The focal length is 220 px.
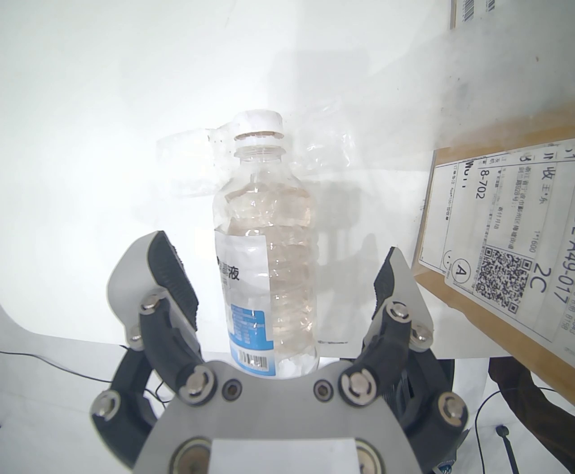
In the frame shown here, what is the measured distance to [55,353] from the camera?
0.941m

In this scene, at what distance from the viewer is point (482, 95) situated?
13.6 centimetres

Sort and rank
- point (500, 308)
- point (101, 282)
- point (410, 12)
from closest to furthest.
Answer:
1. point (500, 308)
2. point (410, 12)
3. point (101, 282)

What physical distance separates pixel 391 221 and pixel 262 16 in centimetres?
17.6

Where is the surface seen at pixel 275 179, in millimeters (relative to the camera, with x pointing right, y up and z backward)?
(-2, 33, -122)

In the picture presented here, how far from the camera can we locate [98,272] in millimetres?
192

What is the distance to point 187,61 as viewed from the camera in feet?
0.480

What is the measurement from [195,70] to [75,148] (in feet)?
0.386

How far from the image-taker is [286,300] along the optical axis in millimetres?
126

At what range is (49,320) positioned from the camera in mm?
209

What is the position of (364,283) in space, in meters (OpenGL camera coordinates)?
(0.074, -0.039, -0.185)

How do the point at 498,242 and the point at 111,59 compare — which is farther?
the point at 111,59

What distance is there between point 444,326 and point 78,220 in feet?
1.143

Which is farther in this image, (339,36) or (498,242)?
(339,36)

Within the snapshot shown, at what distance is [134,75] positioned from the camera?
149 mm

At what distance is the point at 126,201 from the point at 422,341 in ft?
0.711

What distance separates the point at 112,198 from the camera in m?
0.174

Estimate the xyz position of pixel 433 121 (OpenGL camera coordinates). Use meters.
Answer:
(0.114, 0.086, -0.151)

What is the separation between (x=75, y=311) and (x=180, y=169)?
0.186 m

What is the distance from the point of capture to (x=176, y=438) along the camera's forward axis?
0.048 m

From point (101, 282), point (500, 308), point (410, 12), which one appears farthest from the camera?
point (101, 282)

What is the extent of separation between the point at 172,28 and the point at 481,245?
24.6cm
